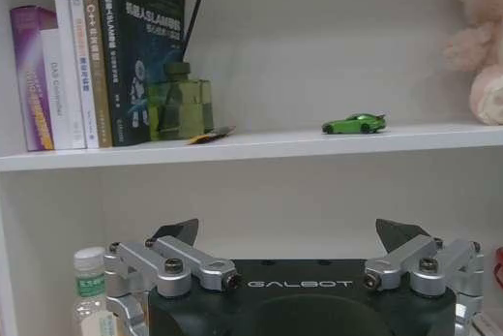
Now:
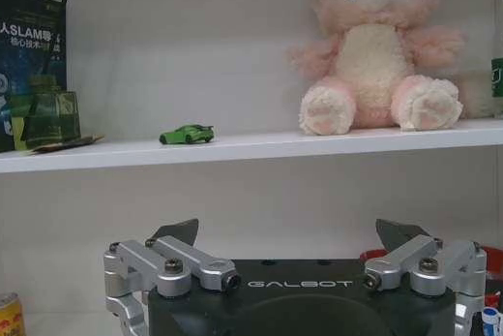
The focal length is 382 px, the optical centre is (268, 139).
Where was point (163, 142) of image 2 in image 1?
[328, 132]
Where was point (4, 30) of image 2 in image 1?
[142, 16]
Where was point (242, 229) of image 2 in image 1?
[365, 226]
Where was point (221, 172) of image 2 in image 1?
[346, 166]
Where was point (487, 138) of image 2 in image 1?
out of view
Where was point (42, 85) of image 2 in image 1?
[177, 74]
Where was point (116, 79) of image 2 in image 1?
[236, 70]
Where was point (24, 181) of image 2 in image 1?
[133, 175]
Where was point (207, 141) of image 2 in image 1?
[374, 131]
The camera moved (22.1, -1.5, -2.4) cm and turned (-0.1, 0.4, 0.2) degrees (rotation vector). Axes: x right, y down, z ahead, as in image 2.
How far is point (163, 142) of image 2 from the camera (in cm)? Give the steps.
In image 1: (328, 132)
Lens distortion: small
Corrected for the turn = (328, 132) rotated by (0.1, -0.4, -0.2) degrees = (325, 131)
Shift in x = 325 - 163 = 162 px
Pixels from centre = 325 - 268 = 57 px
Depth = (focal length · move right - pixels from centre · move ahead) / shift = (382 · 22.1 - 57 · (-2.4)) / 162 = (8442.2 - (-136.8)) / 162 = 8579 / 162 = 53.0 cm
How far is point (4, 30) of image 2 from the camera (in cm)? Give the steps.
In image 1: (142, 16)
Lens distortion: small
Corrected for the turn = (142, 16) rotated by (0.1, -0.4, -0.2) degrees = (139, 15)
Shift in x = 139 - 4 = 135 px
Pixels from centre = 139 - 268 = -129 px
Depth = (focal length · move right - pixels from centre · move ahead) / shift = (382 · 22.1 - (-129) · (-2.4)) / 135 = (8442.2 - 309.6) / 135 = 8132.6 / 135 = 60.2 cm
